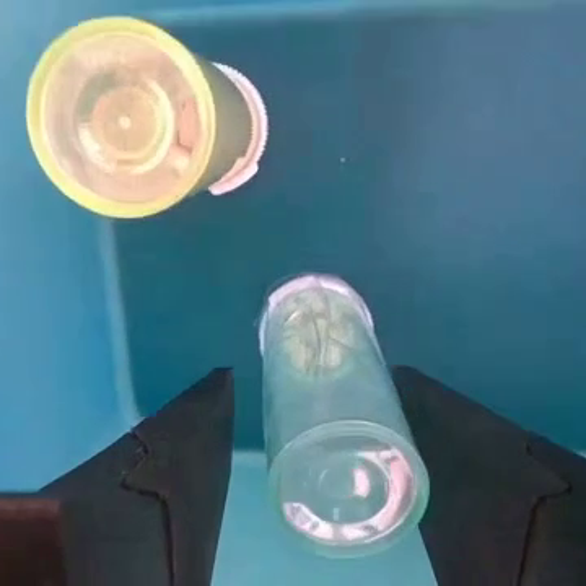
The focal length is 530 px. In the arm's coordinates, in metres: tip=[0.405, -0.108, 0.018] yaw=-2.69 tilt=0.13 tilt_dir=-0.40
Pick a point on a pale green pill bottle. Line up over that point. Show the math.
Pale green pill bottle: at (334, 414)
Spot straight below the gripper: (314, 386)
Offset right in the image: about 0.003 m
Offset up in the image: about 0.010 m (as if seen from straight overhead; perspective puts the point's pixel below the landing spot)
Image right, in the arm's axes = (cos(yaw), sin(yaw)) = (cos(-2.69), sin(-2.69)) = (-0.900, -0.436)
Image up, in the arm's axes = (-sin(yaw), cos(yaw)) = (0.436, -0.900)
Move = offset right * image right + offset up * image up = 0.003 * (-0.900, -0.436) + 0.010 * (0.436, -0.900) = (0.002, -0.010) m
New position = tip + move = (0.405, -0.108) + (0.002, -0.010) = (0.407, -0.118) m
Length of the move = sqrt(0.002^2 + (-0.010)^2) = 0.010 m
Lined up to begin with (within 0.02 m)? 0.010 < 0.02, so yes
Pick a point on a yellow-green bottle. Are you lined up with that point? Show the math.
Yellow-green bottle: at (131, 113)
Spot straight below the gripper: (314, 386)
Offset right in the image: about -0.023 m
Offset up in the image: about 0.051 m
Image right, in the arm's axes = (cos(yaw), sin(yaw)) = (cos(-2.69), sin(-2.69)) = (-0.900, -0.436)
Image up, in the arm's axes = (-sin(yaw), cos(yaw)) = (0.436, -0.900)
Move = offset right * image right + offset up * image up = -0.023 * (-0.900, -0.436) + 0.051 * (0.436, -0.900) = (0.043, -0.036) m
New position = tip + move = (0.405, -0.108) + (0.043, -0.036) = (0.448, -0.144) m
Length of the move = sqrt(0.043^2 + (-0.036)^2) = 0.056 m
Lined up (within 0.02 m)? 0.056 >= 0.02, so no
